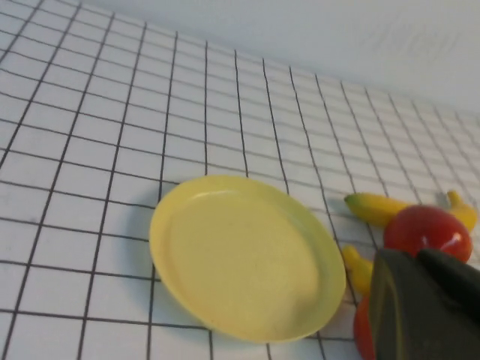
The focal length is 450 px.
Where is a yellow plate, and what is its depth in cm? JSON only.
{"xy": [244, 256], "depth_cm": 41.6}
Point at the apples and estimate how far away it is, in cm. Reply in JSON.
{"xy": [427, 232], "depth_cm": 42.6}
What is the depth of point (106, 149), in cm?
46.0
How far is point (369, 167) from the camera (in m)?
0.586
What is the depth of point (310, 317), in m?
0.383
